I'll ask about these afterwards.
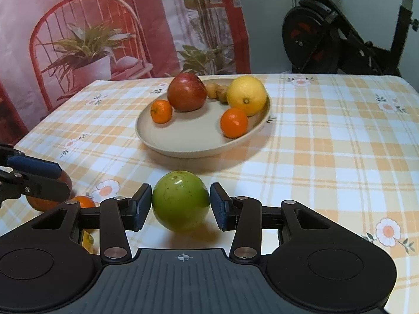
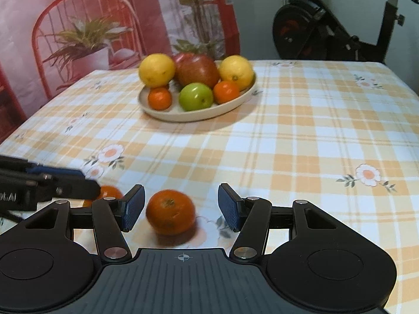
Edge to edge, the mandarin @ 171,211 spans 1.5 inches.
